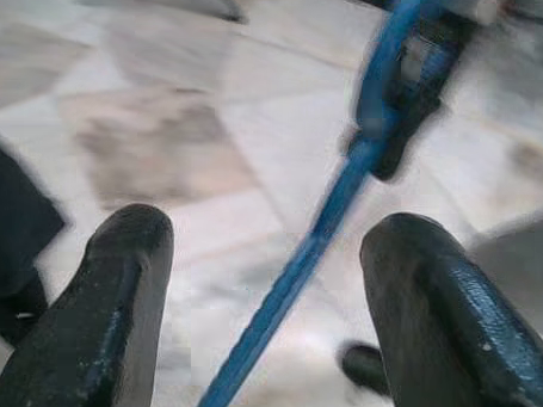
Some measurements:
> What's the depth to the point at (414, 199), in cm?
97.4 cm
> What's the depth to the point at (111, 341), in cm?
5.8 cm
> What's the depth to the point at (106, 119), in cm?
102.9 cm
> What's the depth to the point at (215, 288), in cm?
86.8 cm
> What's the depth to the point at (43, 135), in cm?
100.0 cm
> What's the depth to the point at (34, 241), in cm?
34.3 cm
